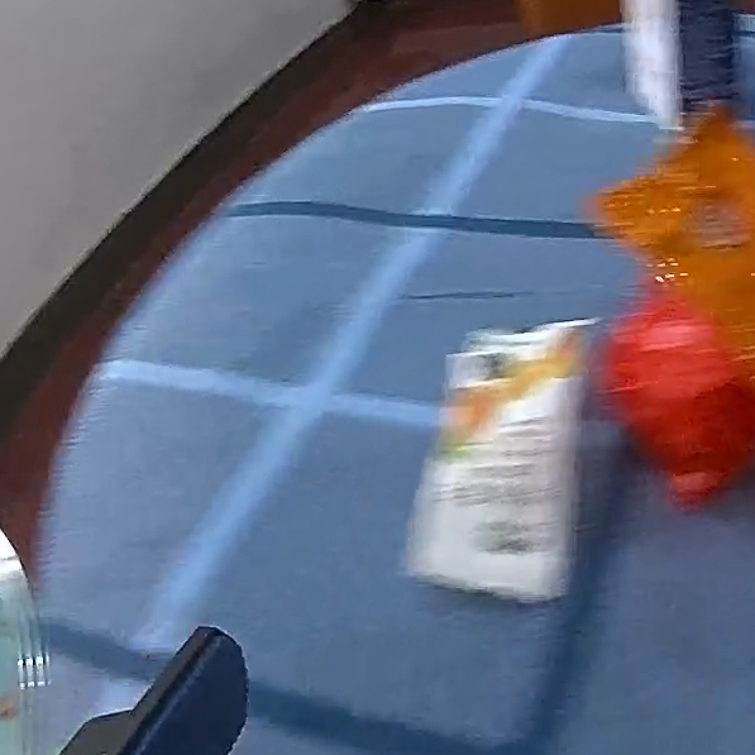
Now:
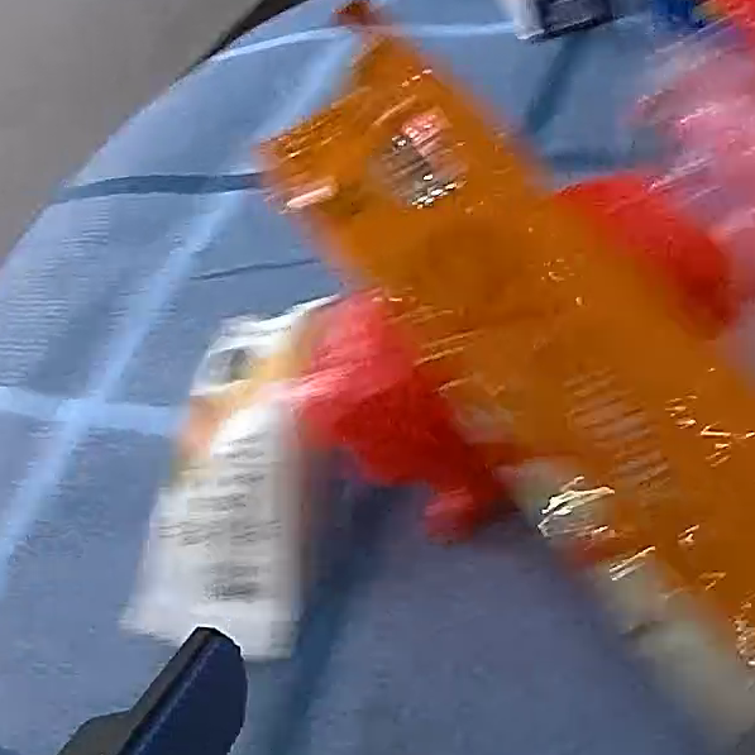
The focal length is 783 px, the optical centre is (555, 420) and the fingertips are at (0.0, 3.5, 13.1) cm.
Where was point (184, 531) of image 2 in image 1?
[460, 495]
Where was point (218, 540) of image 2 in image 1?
[495, 503]
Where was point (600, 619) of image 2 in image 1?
out of view
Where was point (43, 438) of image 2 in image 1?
[266, 418]
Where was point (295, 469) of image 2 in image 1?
[574, 446]
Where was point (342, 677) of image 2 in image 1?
[609, 610]
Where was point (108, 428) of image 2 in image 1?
[343, 413]
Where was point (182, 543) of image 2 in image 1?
[458, 505]
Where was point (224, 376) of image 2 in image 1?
[486, 374]
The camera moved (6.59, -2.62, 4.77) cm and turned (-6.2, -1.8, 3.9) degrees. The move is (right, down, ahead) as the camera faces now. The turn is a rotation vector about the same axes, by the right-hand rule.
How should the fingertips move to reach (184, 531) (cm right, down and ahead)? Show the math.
Match in image 1: (460, 495)
Lens distortion: too large to triangulate
Depth ≈ 16.3 cm
Right of the camera ≈ -8.5 cm
Down from the camera ≈ 2.5 cm
Offset = (right, down, depth) − fingertips = (-8.5, 2.5, 16.3) − (0.0, 3.5, 13.1) = (-8.5, -1.0, 3.2) cm
If I closed now, would that point be between the fingertips? no
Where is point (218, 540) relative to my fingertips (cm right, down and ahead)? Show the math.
Match in image 1: (495, 503)
Lens distortion: too large to triangulate
Depth ≈ 16.0 cm
Right of the camera ≈ -7.5 cm
Down from the camera ≈ 2.6 cm
Offset = (right, down, depth) − fingertips = (-7.5, 2.6, 16.0) − (0.0, 3.5, 13.1) = (-7.5, -0.9, 2.9) cm
If I closed now, would that point be between the fingertips? no
